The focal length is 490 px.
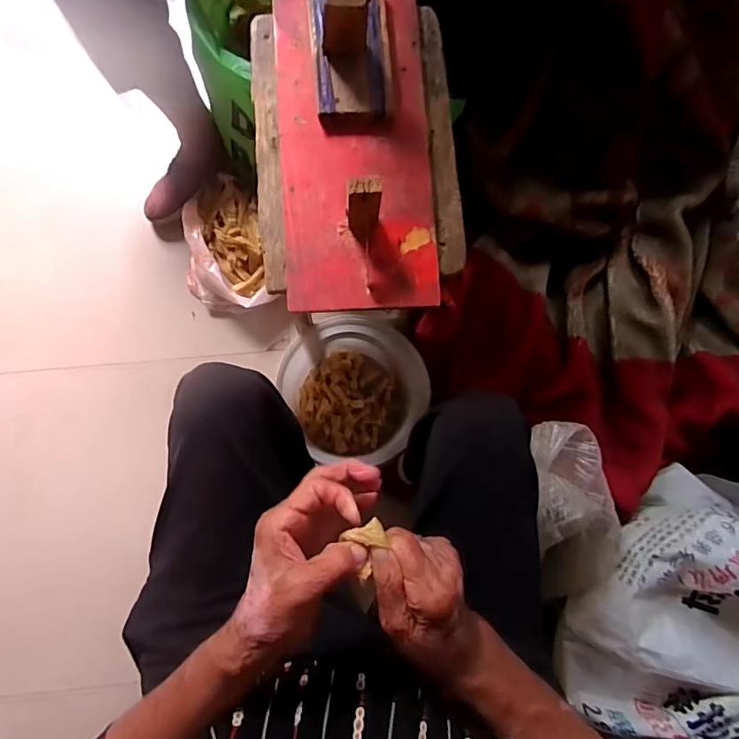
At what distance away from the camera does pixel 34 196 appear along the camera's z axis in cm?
98.3

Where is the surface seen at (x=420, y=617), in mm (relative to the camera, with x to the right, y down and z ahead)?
(32, 161, 312)

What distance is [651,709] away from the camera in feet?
2.165

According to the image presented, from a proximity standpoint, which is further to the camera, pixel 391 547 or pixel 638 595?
pixel 638 595

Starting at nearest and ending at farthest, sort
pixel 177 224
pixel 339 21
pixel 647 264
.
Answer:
pixel 339 21
pixel 647 264
pixel 177 224

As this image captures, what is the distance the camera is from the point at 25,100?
107.5 centimetres

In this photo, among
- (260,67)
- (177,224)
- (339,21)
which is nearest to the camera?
(339,21)

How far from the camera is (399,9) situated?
588 mm

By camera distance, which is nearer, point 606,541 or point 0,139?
point 606,541

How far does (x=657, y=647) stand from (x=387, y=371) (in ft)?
1.906

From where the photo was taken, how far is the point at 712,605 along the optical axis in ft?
2.178

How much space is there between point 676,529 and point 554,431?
0.736 feet

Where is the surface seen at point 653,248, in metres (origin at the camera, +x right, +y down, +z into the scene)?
(0.494, -0.209, 0.881)

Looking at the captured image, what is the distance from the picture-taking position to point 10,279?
3.155 feet

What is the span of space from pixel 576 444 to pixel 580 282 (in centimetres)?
33.6

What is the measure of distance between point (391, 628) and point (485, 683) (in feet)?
0.282

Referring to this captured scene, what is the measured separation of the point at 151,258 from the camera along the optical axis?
97.9cm

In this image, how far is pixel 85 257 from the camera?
0.977 m

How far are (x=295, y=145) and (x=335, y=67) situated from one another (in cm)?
9.2

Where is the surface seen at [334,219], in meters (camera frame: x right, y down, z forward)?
(-0.040, -0.166, 0.554)

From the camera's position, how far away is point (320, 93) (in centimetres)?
55.8

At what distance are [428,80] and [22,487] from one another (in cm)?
98.4

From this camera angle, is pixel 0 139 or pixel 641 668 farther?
pixel 0 139
